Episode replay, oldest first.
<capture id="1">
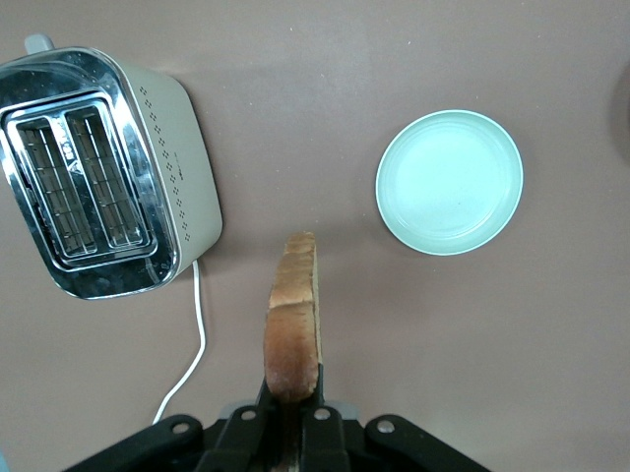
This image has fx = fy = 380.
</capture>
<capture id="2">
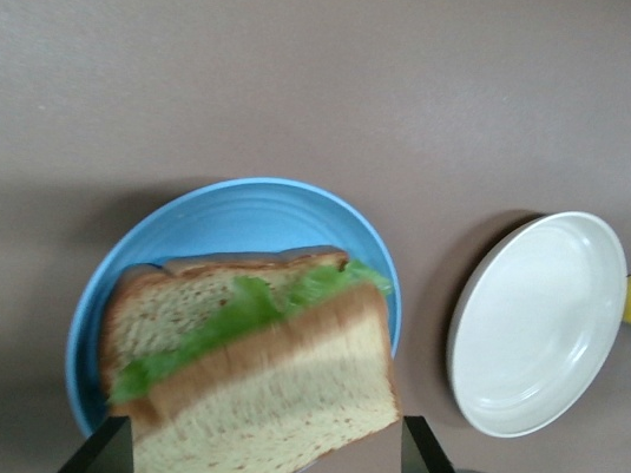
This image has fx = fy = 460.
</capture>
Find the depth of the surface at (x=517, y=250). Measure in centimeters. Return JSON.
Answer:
{"answer_cm": 37.1}
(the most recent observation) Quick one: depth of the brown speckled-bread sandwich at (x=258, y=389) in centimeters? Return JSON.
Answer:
{"answer_cm": 21.1}
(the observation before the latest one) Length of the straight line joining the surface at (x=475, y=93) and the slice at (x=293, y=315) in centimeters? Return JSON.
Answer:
{"answer_cm": 48.6}
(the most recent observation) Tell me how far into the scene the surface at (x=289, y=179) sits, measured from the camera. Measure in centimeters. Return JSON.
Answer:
{"answer_cm": 25.5}
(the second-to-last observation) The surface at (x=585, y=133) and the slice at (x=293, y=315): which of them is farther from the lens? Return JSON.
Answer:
{"answer": "surface at (x=585, y=133)"}
